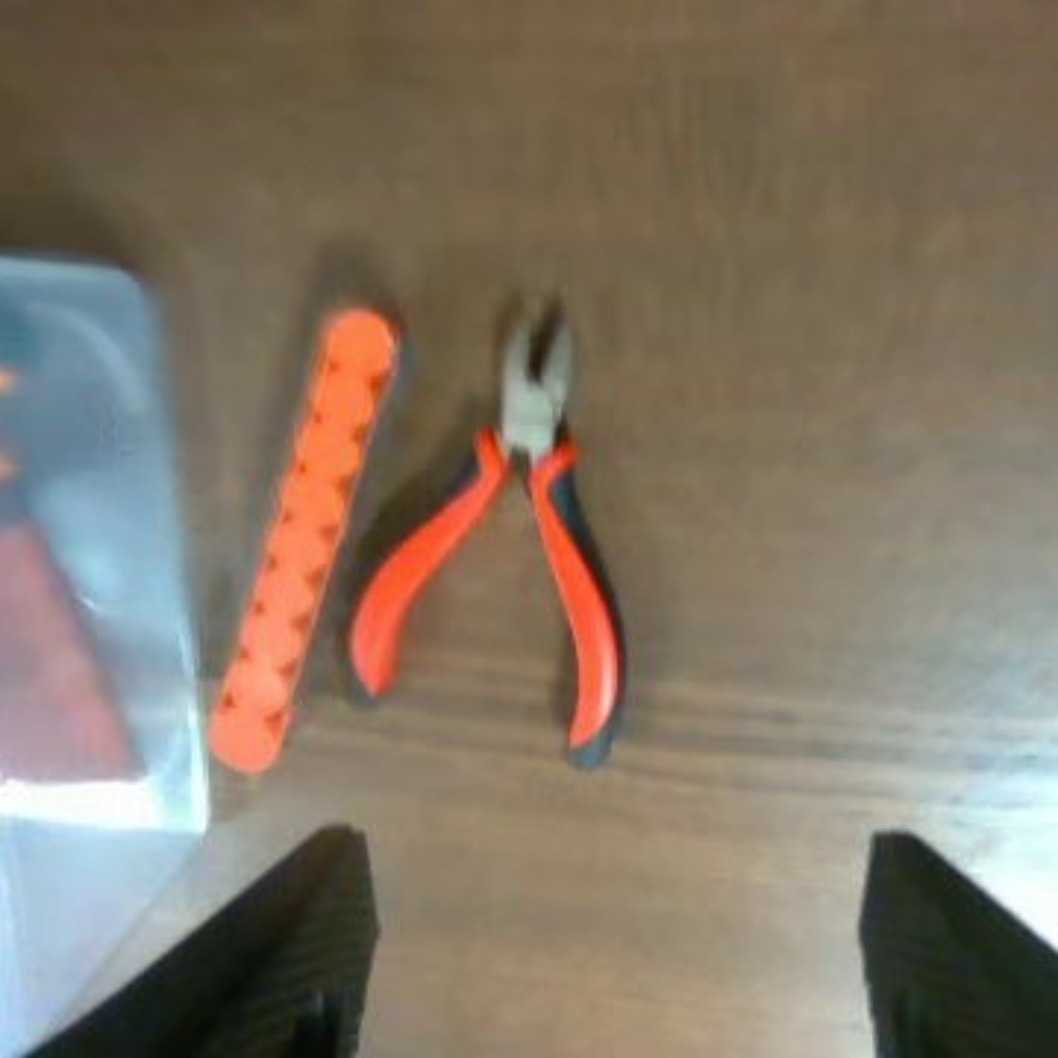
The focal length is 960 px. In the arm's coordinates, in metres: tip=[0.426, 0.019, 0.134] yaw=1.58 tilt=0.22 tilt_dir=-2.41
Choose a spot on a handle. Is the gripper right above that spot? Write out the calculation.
Handle: pixel (586, 589)
Spot straight below the gripper: (696, 516)
Error right in the image ~ -0.026 m
Error up in the image ~ -0.017 m
Image right, in the arm's axes = (cos(yaw), sin(yaw)) = (cos(1.58), sin(1.58)) = (-0.009, 1.000)
Image up, in the arm's axes = (-sin(yaw), cos(yaw)) = (-1.000, -0.009)
Move = error right * image right + error up * image up = -0.026 * (-0.009, 1.000) + (-0.017) * (-1.000, -0.009) = (0.017, -0.026) m
Goal = tip + move = (0.426, 0.019) + (0.017, -0.026) = (0.443, -0.007) m
Distance to move = sqrt(0.017**2 + (-0.026)**2) = 0.031 m
Lined up (within 0.02 m)? 0.031 >= 0.02, so no
